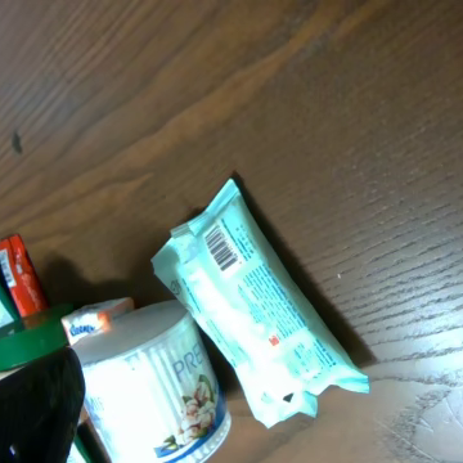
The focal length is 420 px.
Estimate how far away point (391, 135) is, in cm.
19.2
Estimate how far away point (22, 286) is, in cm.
35.1
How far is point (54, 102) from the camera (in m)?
0.285
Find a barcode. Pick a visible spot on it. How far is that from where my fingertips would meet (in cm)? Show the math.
Where the fingertips would meet: at (284, 383), depth ≈ 9.5 cm
Barcode: at (225, 256), depth ≈ 23.1 cm
Ahead = object depth - fingertip depth = 23.1 - 9.5 = 13.6 cm
Right of the fingertips ≈ -3.3 cm
Down from the fingertips ≈ -2.0 cm
Total distance = sqrt(ahead^2 + right^2 + down^2) = sqrt(13.6^2 + (-3.3)^2 + (-2.0)^2) = 14.1 cm
